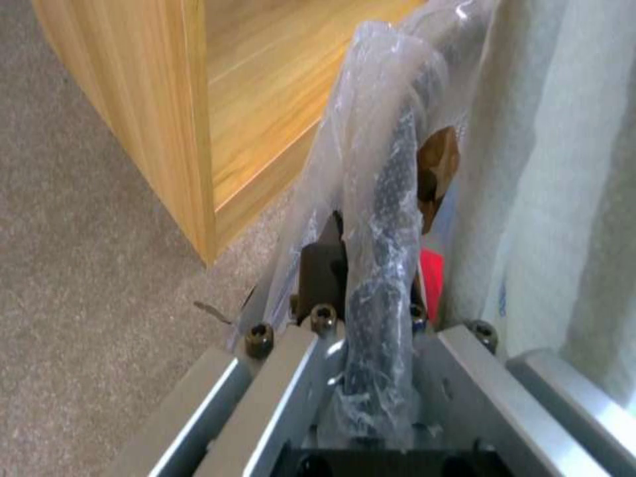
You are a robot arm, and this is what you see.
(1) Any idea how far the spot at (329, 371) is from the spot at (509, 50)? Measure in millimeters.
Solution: 84 mm
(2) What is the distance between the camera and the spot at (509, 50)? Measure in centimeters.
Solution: 8.5 cm
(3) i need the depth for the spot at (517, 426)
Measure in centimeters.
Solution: 6.6 cm
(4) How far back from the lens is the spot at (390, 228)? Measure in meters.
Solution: 0.105 m
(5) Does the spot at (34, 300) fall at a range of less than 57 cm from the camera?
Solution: Yes
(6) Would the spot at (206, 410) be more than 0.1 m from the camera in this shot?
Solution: No
